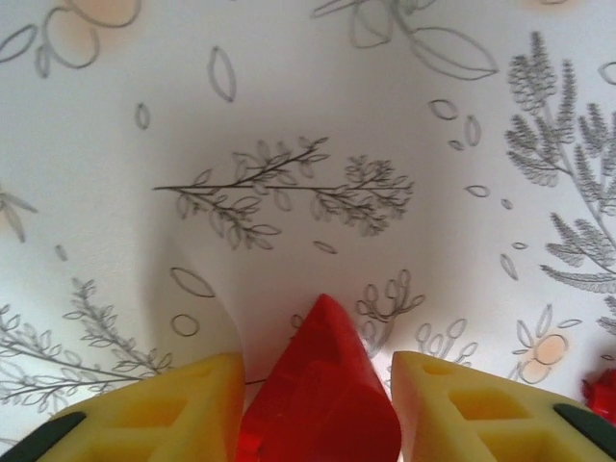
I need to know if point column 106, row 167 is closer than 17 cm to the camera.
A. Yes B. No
A
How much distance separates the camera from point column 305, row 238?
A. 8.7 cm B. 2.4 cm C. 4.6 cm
A
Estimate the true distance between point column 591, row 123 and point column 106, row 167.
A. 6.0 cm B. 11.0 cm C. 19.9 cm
B
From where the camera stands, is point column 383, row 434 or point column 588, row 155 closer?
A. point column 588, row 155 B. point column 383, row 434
B
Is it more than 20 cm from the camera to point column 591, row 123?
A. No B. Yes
A
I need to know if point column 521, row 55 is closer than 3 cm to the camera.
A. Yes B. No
B
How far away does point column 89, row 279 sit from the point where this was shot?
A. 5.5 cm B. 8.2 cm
B
